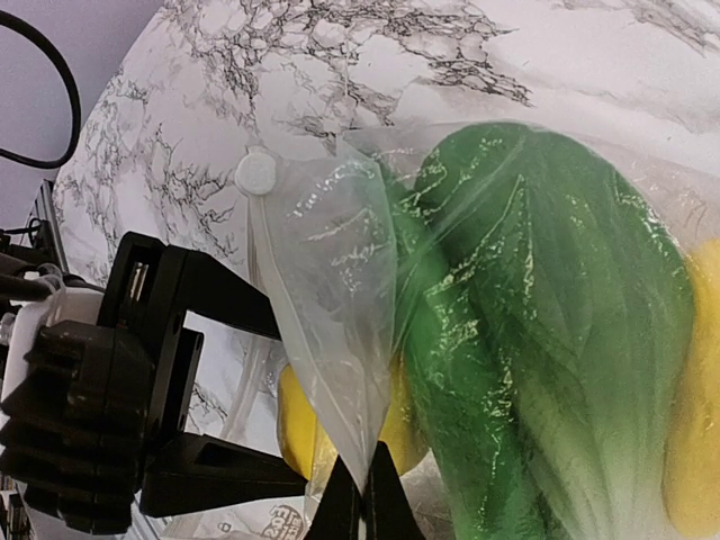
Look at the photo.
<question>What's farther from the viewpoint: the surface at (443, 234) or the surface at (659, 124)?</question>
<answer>surface at (659, 124)</answer>
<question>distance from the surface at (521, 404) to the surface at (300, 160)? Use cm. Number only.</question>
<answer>19.8</answer>
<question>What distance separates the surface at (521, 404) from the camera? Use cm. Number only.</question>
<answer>10.7</answer>
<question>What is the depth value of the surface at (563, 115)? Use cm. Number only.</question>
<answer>17.3</answer>
